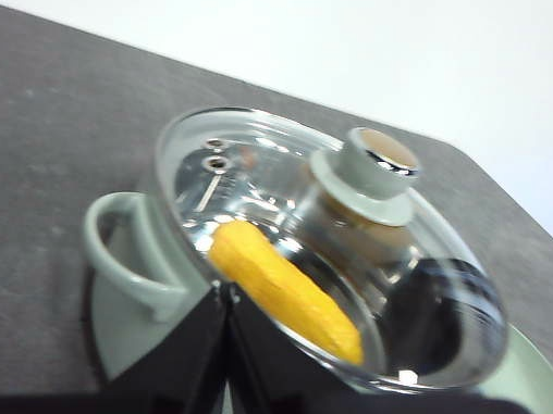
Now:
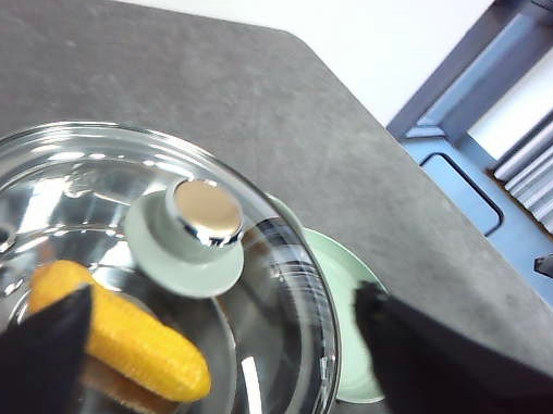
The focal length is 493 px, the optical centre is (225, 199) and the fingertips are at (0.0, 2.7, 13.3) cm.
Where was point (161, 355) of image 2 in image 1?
[317, 310]
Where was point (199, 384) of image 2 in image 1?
[352, 349]
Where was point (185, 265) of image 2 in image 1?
[360, 195]
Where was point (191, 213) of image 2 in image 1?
[375, 147]
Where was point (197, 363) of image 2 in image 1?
[349, 329]
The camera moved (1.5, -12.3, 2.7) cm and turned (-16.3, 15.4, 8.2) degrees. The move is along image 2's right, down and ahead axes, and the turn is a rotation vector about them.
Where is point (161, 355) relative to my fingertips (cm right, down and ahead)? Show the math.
In image 1: (317, 310)
Lens distortion: small
With the camera's turn undone = (317, 310) rotated by (16.3, -15.4, -8.2) degrees = (187, 163)
Disparity in y = 163 - 355 = -192 px
Pixels from centre = 163 - 199 = -36 px
Depth = (focal length * move down - pixels from centre * move ahead) / disparity = (493 * (-12.3) - (-36) * 2.7) / (-192) = (-6063.9 - (-97.2)) / (-192) = -5966.7 / (-192) = 31.1 cm
Right of the camera = (x - centre x) * depth / focal length = (161 - 225) * 31.1 / 493 = -4.0 cm
Down from the camera = (y - centre y) * depth / focal length = (355 - 199) * 31.1 / 493 = 9.8 cm
Offset = (right, down, depth) - fingertips = (-4.0, 9.8, 31.1) - (0.0, 2.7, 13.3) = (-4.0, 7.1, 17.8) cm
Between the fingers? no
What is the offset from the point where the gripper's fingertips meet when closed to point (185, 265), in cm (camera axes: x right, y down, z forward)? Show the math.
In image 1: (360, 195)
Lens distortion: small
With the camera's turn undone = (360, 195) rotated by (16.3, -15.4, -8.2) degrees = (215, 43)
Disparity in y = 43 - 265 = -222 px
Pixels from centre = 43 - 199 = -156 px
Depth = (focal length * move down - pixels from centre * move ahead) / disparity = (493 * (-12.3) - (-156) * 2.7) / (-222) = (-6063.9 - (-421.2)) / (-222) = -5642.7 / (-222) = 25.4 cm
Right of the camera = (x - centre x) * depth / focal length = (185 - 225) * 25.4 / 493 = -2.1 cm
Down from the camera = (y - centre y) * depth / focal length = (265 - 199) * 25.4 / 493 = 3.4 cm
Offset = (right, down, depth) - fingertips = (-2.1, 3.4, 25.4) - (0.0, 2.7, 13.3) = (-2.1, 0.7, 12.1) cm
Between the fingers? no
